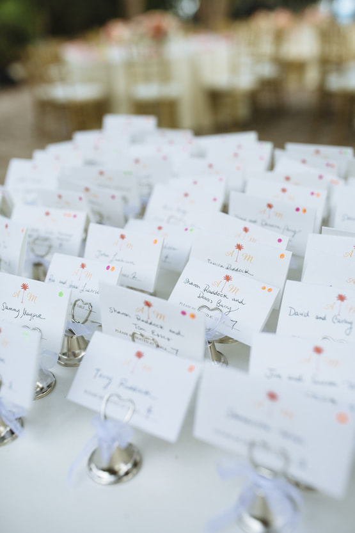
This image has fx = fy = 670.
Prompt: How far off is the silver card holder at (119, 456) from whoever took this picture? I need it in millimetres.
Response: 489 mm or so.

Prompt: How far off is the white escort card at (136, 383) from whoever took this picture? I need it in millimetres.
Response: 498 mm or so.

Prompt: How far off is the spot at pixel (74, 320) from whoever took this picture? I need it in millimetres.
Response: 590 mm or so.

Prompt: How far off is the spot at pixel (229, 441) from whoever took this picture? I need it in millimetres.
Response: 459 mm or so.

